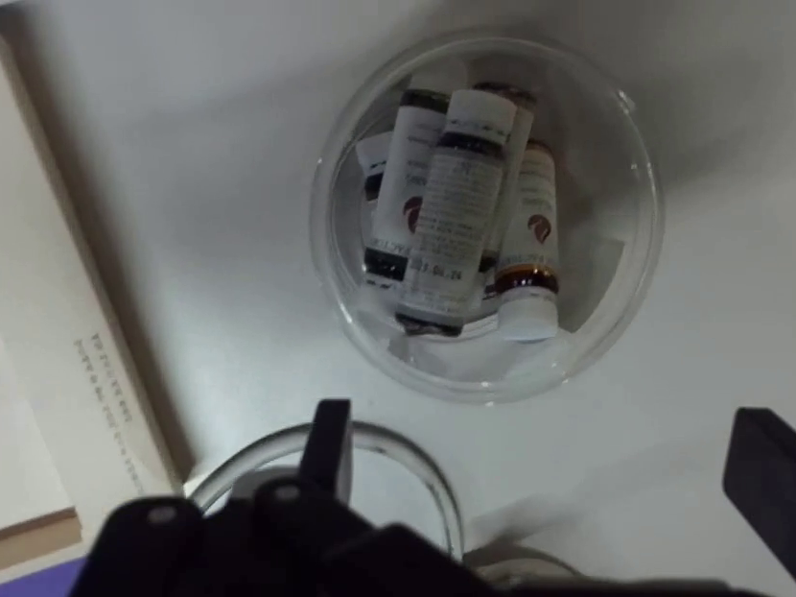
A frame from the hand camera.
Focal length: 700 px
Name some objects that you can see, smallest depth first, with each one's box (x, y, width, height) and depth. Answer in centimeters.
1. small labeled vial: [396, 89, 121, 248], 23.2 cm
2. small labeled vial: [363, 60, 104, 229], 24.1 cm
3. small labeled vial: [473, 82, 64, 191], 24.6 cm
4. small labeled vial: [495, 140, 64, 202], 25.4 cm
5. small labeled vial: [354, 131, 37, 114], 27.1 cm
6. clear round container: [311, 33, 352, 370], 30.6 cm

